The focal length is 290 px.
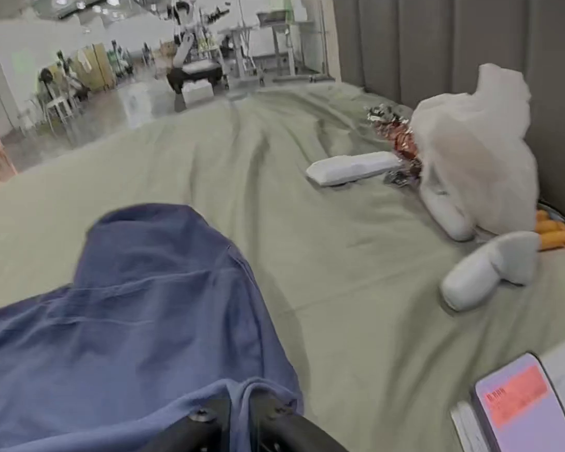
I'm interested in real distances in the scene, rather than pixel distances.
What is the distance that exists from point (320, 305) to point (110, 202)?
14.94 inches

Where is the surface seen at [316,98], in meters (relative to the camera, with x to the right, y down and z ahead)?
(0.091, -0.322, 0.706)

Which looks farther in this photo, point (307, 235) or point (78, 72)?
point (78, 72)

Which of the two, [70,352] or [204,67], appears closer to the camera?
[70,352]

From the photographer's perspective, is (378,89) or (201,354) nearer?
(201,354)

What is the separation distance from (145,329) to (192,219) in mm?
137

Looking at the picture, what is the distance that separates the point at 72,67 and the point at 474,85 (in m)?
7.740

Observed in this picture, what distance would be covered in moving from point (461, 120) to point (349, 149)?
22.1 cm

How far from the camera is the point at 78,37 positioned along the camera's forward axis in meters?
4.807

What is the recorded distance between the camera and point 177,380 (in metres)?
0.187

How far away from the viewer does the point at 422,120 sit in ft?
1.135

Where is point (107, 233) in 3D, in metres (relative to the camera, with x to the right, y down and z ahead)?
(-0.190, 0.004, 0.285)

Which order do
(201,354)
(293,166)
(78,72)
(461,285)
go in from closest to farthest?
(201,354)
(461,285)
(293,166)
(78,72)

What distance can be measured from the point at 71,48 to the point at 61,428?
25.789 feet

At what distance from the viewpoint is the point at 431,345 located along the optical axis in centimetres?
20.4

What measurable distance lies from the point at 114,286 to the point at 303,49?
4164 mm

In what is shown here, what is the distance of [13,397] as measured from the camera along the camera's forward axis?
165mm

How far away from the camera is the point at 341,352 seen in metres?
0.207

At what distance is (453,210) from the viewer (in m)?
0.300

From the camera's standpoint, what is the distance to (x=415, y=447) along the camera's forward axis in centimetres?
14.5

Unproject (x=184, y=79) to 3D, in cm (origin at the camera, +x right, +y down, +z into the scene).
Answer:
(-116.8, -188.8, 333.5)

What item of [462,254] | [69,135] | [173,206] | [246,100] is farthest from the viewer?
[69,135]

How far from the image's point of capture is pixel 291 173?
1.386 feet
